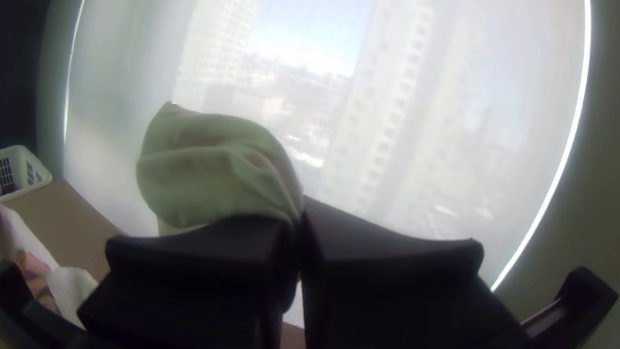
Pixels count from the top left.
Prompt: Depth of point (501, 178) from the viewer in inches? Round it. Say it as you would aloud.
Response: Twenty-two inches

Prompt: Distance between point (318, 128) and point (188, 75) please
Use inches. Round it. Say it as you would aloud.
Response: Sixteen inches

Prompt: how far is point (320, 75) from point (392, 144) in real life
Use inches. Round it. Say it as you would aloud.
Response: Nine inches

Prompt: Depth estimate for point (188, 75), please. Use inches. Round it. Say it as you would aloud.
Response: Twenty-six inches

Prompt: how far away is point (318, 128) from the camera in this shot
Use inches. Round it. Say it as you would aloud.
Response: Twenty-five inches

